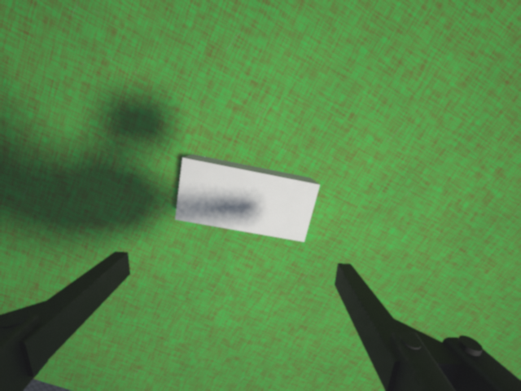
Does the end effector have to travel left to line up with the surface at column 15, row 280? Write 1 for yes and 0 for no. 1
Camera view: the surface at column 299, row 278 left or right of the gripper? right
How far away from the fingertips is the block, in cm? 10.4
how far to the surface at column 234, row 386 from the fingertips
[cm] 29.3
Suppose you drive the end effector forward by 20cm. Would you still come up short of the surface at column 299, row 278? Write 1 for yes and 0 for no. 0
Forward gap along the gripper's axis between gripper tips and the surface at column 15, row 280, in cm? 12.5
